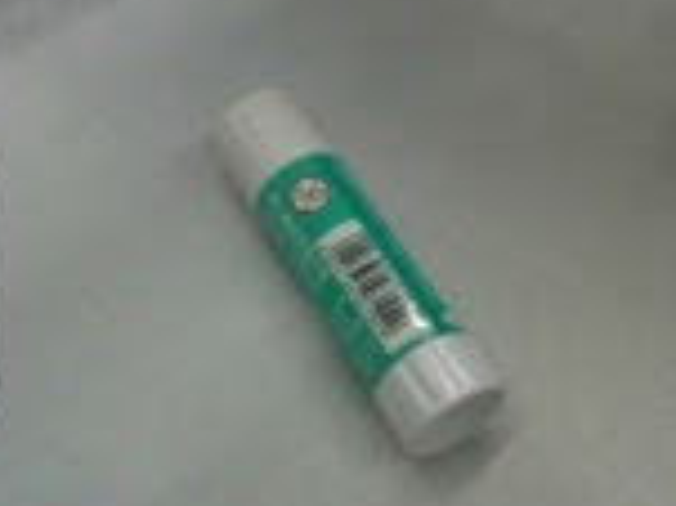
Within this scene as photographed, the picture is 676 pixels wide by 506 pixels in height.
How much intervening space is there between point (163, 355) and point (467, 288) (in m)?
0.08

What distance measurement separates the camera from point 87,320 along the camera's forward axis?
0.23 m

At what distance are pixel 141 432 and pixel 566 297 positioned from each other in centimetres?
11.0

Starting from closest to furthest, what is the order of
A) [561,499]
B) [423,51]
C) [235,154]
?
[561,499]
[235,154]
[423,51]

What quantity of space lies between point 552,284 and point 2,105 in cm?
15.7

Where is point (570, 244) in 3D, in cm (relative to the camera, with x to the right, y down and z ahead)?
(6.1, -0.3, 26.2)

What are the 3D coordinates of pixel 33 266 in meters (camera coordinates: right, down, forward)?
(-0.075, 0.003, 0.234)

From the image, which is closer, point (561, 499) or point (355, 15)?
point (561, 499)

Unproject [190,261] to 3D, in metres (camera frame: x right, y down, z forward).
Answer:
(-0.037, 0.002, 0.242)

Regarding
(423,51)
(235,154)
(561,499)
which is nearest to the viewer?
(561,499)

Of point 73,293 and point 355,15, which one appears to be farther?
point 355,15

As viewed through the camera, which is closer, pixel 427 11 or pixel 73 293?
pixel 73 293

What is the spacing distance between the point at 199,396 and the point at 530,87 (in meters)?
0.14

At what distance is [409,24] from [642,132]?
79mm

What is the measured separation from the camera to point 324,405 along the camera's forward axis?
223mm

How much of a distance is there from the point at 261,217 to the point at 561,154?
3.78 inches

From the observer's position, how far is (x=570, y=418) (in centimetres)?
22.9

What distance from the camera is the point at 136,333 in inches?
8.94

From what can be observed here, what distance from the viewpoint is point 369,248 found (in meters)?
0.22

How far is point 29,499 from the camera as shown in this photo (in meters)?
0.20

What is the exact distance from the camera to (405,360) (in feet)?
0.68

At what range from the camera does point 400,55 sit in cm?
30.0

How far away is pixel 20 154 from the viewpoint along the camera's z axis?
0.26 meters
